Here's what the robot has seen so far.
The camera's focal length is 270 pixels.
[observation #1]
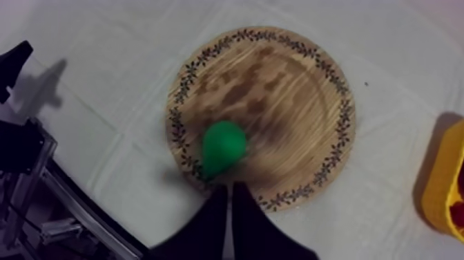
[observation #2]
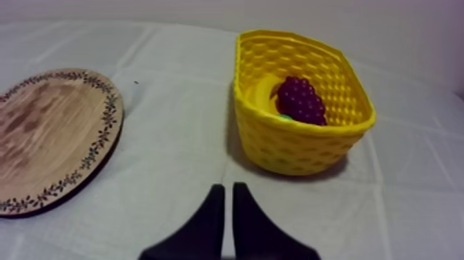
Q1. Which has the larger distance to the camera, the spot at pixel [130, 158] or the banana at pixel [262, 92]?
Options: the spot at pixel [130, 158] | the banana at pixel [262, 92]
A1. the banana at pixel [262, 92]

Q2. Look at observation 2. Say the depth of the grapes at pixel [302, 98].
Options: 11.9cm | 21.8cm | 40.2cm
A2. 40.2cm

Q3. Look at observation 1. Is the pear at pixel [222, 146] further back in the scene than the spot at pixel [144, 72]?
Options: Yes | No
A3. No

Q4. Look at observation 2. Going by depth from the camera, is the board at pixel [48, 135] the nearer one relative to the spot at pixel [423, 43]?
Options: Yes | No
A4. Yes

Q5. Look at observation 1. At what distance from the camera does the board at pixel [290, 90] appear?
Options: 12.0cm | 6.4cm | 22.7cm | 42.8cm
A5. 42.8cm

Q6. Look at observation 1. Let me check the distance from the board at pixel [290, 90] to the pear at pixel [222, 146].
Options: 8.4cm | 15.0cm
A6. 15.0cm

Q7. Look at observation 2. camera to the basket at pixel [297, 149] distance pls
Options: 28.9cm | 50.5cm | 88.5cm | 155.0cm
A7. 28.9cm

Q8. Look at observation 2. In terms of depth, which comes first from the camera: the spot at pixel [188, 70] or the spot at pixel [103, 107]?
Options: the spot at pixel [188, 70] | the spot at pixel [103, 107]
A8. the spot at pixel [103, 107]

